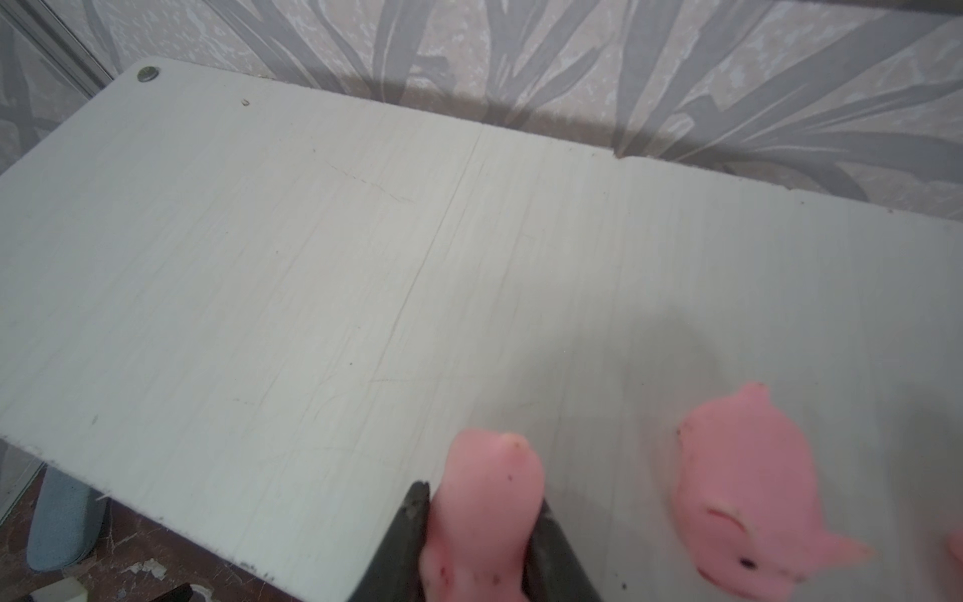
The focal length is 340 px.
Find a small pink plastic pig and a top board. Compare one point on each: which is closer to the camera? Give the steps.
Small pink plastic pig: pixel (747, 508), depth ≈ 8.1 cm
Top board: pixel (306, 279), depth ≈ 14.6 cm
Compare the depths: 8.1 < 14.6
Closer: small pink plastic pig
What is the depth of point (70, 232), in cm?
16.3
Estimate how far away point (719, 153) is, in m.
0.337
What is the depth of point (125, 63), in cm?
45.4
